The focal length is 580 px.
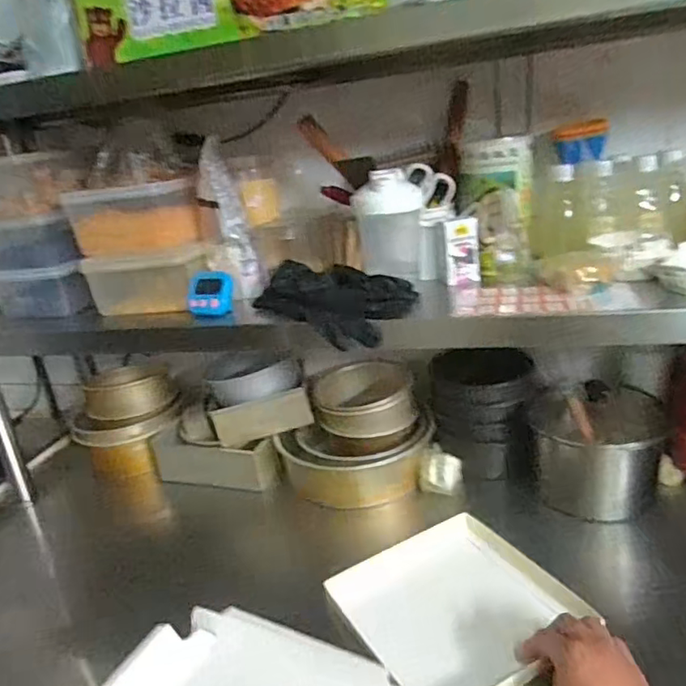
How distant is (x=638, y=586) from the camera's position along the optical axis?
0.861m

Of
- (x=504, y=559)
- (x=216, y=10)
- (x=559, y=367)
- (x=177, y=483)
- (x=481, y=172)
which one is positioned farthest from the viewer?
(x=177, y=483)

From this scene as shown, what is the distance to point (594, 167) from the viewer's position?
75.2 cm

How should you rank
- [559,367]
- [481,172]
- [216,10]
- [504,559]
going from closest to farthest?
[216,10] < [504,559] < [481,172] < [559,367]

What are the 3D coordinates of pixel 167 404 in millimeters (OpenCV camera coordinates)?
(-330, 116, 1088)

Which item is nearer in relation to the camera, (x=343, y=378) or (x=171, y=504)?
(x=343, y=378)

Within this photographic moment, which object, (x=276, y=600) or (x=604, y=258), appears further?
(x=276, y=600)

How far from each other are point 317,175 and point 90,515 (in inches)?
31.21

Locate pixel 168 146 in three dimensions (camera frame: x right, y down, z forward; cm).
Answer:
(-27.8, -31.2, 92.0)

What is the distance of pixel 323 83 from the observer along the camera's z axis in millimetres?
920

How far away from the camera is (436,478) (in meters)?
0.861

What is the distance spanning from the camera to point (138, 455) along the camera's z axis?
101.9cm

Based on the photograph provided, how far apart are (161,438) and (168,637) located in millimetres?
421

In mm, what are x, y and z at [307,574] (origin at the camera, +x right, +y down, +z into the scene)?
(-62, 403, 1008)

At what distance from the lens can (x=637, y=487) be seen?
806 mm

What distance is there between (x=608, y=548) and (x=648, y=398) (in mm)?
223

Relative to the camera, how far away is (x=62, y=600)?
43.07 inches

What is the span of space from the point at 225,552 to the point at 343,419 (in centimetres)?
34.4

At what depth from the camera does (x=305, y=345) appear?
1.006 m

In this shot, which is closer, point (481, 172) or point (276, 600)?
point (481, 172)

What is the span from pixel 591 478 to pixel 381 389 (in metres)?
0.332

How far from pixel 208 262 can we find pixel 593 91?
0.599 meters

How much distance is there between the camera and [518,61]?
0.815 metres
